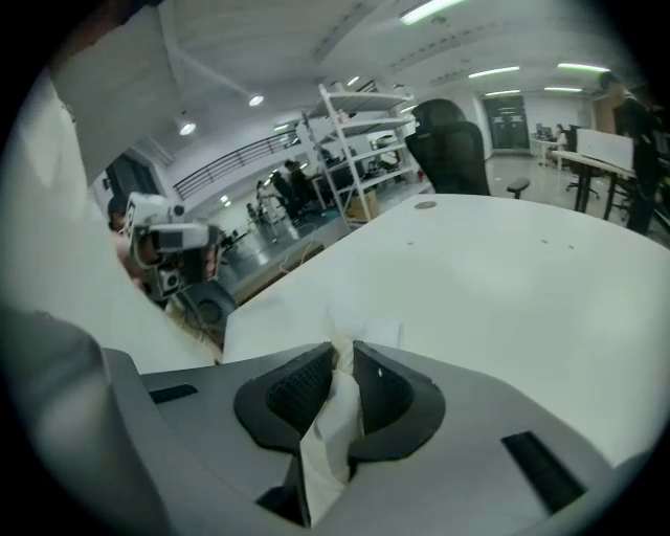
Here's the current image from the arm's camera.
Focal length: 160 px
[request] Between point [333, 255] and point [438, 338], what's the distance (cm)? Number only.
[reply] 23.8
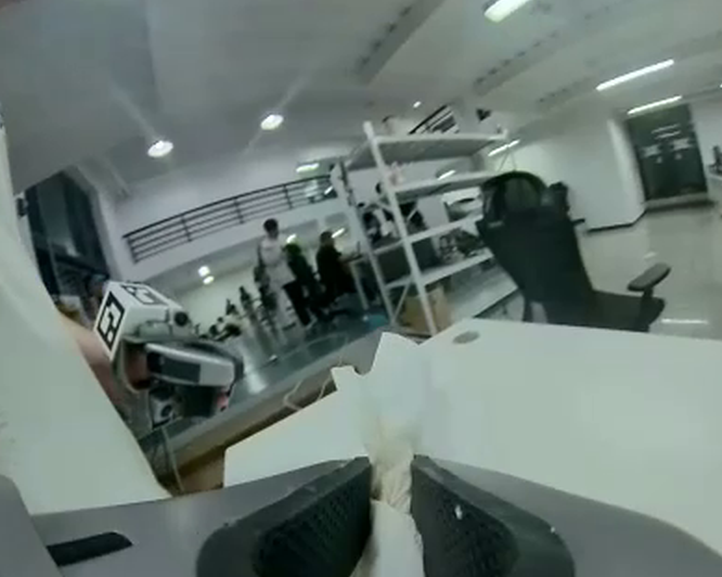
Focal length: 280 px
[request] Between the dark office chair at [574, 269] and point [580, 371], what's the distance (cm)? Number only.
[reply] 61.7
